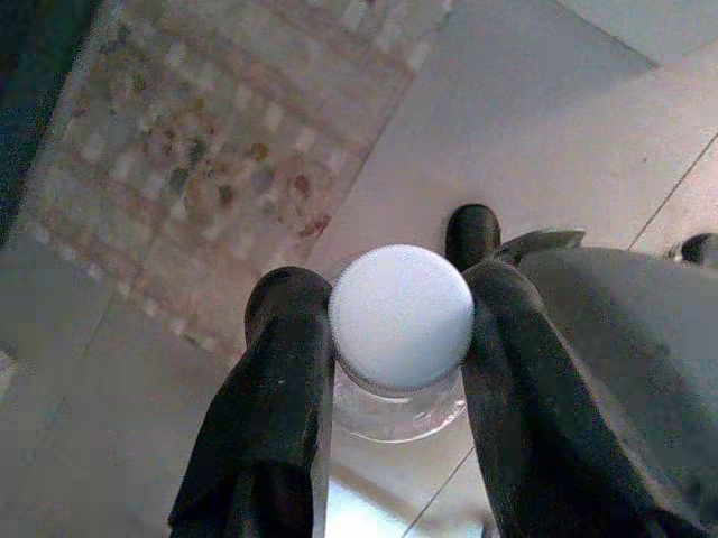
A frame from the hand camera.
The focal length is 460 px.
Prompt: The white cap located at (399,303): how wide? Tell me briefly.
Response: Roughly 0.026 metres.

